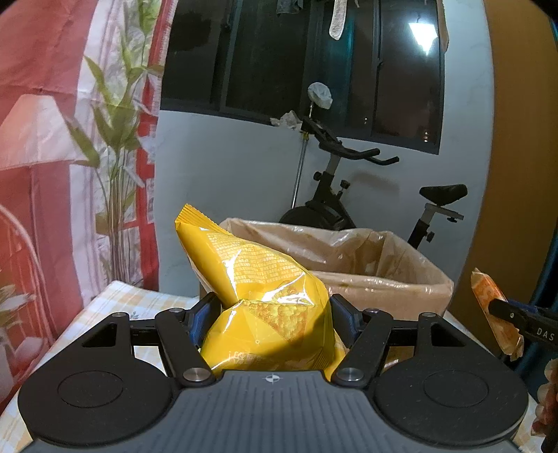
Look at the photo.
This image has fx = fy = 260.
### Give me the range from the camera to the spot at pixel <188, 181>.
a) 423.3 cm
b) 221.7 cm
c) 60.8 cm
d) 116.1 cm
d

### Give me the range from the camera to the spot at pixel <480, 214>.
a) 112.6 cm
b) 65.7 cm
b

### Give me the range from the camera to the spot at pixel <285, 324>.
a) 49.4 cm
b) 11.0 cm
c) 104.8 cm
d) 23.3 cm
b

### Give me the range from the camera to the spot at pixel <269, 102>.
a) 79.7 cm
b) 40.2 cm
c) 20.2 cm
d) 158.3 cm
d

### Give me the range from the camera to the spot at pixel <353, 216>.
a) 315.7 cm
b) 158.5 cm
b

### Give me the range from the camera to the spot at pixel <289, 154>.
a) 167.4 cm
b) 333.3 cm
a

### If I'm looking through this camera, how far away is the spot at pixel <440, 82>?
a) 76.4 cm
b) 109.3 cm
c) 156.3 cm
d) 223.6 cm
b

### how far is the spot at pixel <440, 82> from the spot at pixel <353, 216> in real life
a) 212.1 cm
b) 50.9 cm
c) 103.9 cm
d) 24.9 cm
c

